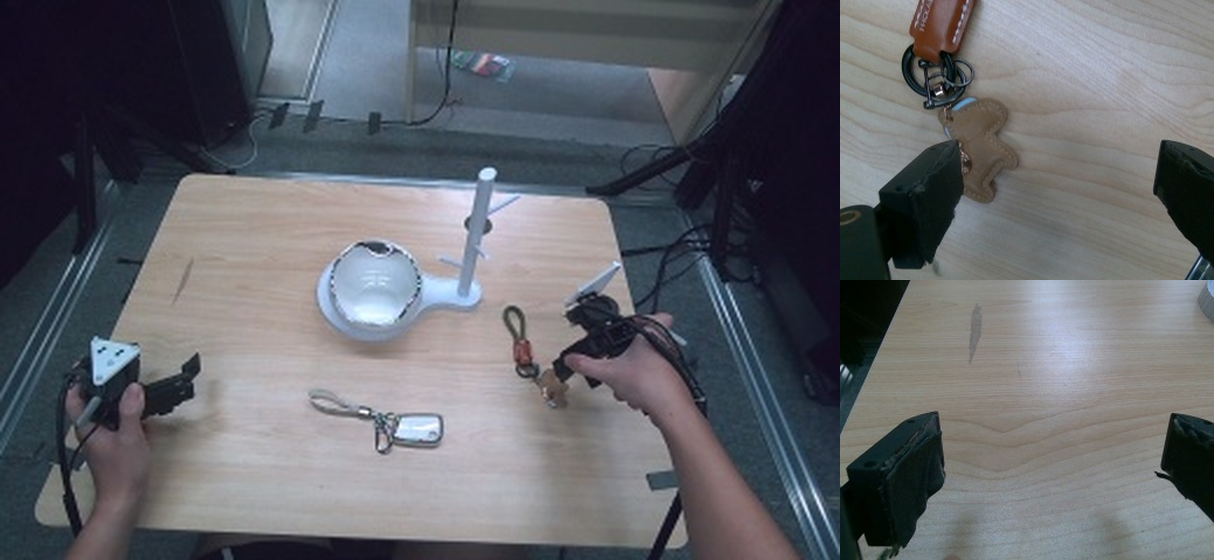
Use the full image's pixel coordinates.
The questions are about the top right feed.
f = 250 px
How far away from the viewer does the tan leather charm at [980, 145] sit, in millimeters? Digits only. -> 135
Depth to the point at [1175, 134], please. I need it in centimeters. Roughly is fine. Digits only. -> 14
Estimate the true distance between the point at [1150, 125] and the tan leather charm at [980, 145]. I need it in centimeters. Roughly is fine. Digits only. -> 9
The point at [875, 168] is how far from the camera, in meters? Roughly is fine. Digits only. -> 0.14
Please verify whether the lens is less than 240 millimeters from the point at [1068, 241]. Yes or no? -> yes
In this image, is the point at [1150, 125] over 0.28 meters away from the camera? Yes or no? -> no
